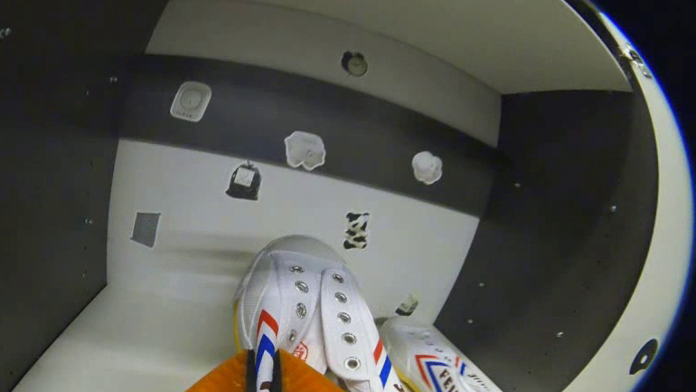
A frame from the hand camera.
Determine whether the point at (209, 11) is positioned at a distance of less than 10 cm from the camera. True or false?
False

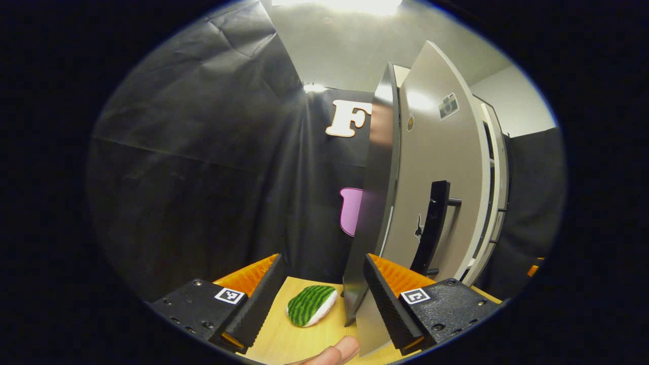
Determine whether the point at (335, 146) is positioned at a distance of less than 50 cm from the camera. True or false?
False

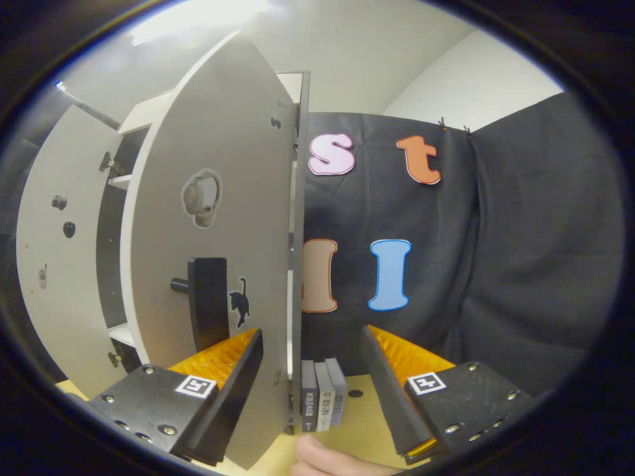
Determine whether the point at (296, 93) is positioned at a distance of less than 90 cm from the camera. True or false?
True

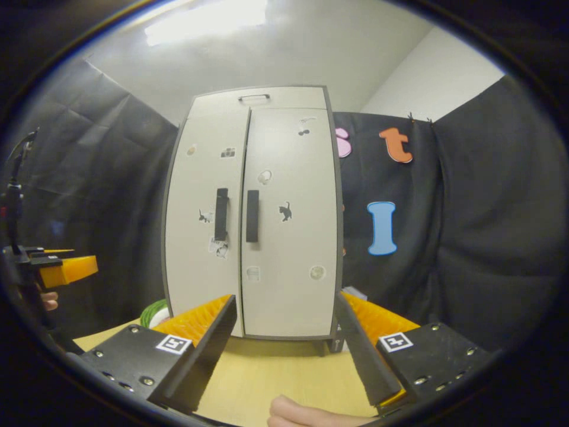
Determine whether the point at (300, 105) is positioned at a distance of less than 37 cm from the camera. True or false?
False

